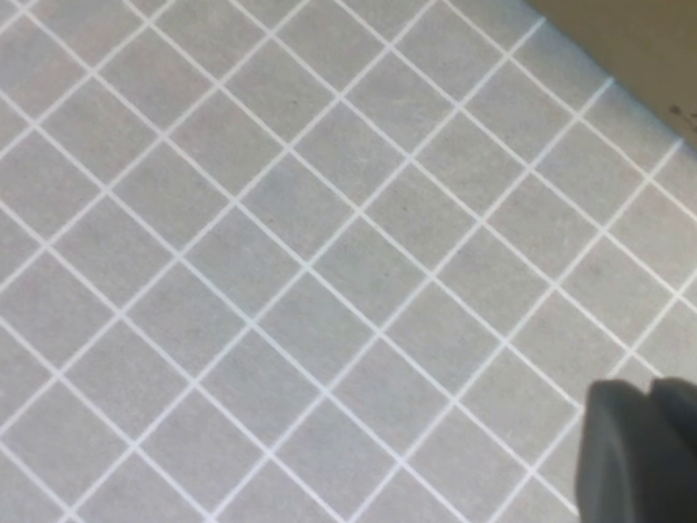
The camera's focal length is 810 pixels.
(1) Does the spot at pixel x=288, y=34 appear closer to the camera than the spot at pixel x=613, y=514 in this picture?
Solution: no
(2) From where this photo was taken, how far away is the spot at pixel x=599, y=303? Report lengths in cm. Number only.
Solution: 41.1
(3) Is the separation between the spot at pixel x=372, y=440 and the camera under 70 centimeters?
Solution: yes
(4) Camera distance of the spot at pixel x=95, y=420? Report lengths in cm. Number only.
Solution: 37.0
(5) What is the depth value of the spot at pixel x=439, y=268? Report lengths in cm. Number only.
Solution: 40.7
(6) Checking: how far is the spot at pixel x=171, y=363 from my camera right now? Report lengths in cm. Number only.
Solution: 38.0
